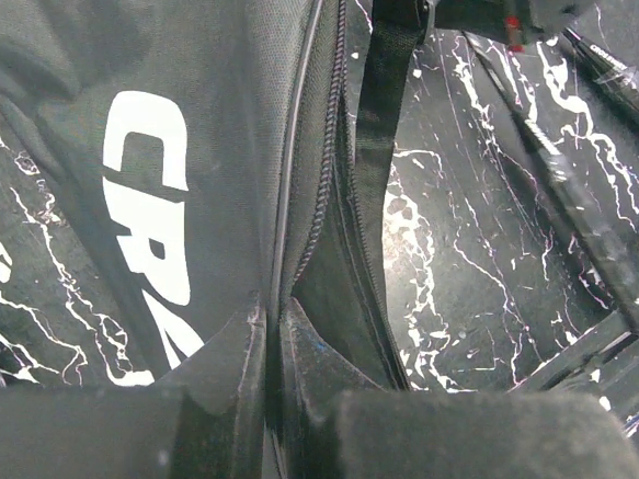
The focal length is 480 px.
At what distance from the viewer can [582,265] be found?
40.9 cm

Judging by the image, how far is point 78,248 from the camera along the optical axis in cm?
28.9

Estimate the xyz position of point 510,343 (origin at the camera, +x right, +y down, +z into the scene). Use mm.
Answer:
(152, 84, 392)

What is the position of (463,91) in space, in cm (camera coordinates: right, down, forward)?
(10.6, -11.0, 36.5)

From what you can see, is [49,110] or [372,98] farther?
[372,98]

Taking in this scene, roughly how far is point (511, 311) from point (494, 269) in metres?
0.04

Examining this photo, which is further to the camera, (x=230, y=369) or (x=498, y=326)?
(x=498, y=326)

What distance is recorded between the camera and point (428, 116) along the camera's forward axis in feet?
1.17

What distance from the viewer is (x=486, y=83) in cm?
37.1

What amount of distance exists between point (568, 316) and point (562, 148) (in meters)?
0.14

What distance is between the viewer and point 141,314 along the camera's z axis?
0.28 m

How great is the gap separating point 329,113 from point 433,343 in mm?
296

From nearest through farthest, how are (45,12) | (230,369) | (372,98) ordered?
1. (230,369)
2. (45,12)
3. (372,98)

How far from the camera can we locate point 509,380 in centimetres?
39.4

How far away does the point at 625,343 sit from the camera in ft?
1.42

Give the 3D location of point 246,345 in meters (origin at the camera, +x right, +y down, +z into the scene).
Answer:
(-0.015, 0.022, 0.098)

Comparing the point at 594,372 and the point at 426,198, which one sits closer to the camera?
the point at 426,198

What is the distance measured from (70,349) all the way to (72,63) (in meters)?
0.17

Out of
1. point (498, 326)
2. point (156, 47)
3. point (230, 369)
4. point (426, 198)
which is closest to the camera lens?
point (230, 369)

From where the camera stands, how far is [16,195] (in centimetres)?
27.6

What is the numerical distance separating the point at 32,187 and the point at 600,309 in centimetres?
44.5

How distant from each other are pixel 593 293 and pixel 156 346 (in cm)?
35.4

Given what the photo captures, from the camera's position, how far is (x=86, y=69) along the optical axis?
0.23 metres
